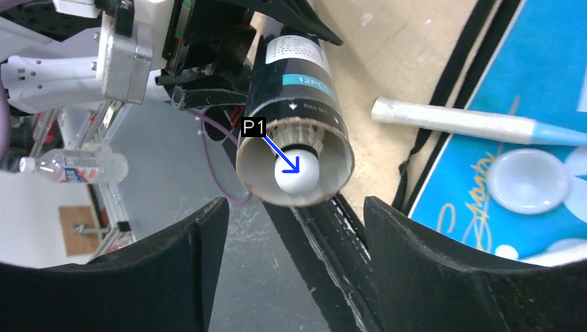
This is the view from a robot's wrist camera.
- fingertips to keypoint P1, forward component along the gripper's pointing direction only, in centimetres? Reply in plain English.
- 1.5 cm or so.
